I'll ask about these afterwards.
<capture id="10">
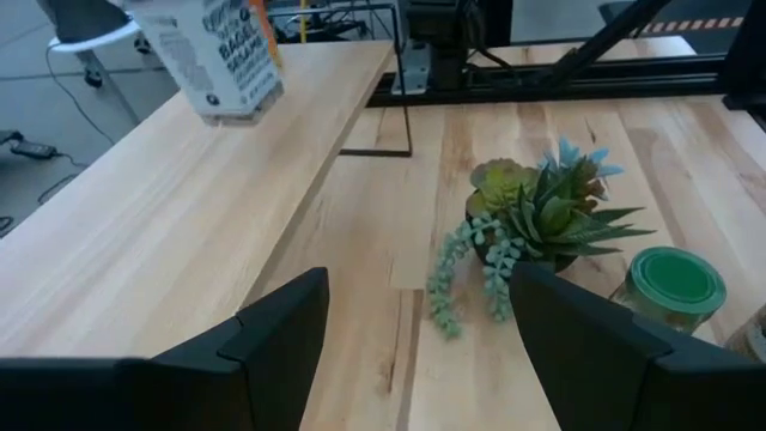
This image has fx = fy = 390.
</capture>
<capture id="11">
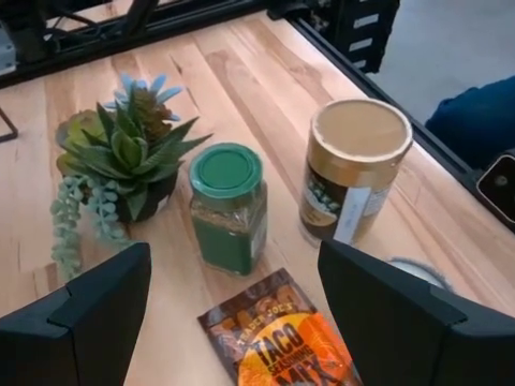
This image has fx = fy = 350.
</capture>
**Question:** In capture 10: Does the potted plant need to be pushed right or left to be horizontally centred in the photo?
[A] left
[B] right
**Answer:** A

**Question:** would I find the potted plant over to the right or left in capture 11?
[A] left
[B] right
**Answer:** A

